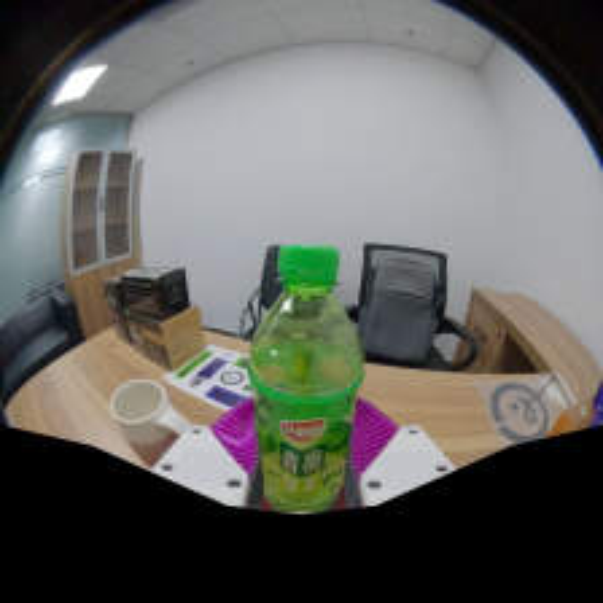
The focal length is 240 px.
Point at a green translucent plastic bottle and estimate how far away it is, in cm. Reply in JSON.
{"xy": [305, 362], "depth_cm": 8.5}
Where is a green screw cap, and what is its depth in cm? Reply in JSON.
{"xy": [316, 265], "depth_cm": 9.1}
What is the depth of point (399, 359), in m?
0.873
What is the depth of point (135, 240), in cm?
184.0
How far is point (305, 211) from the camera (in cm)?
135.8
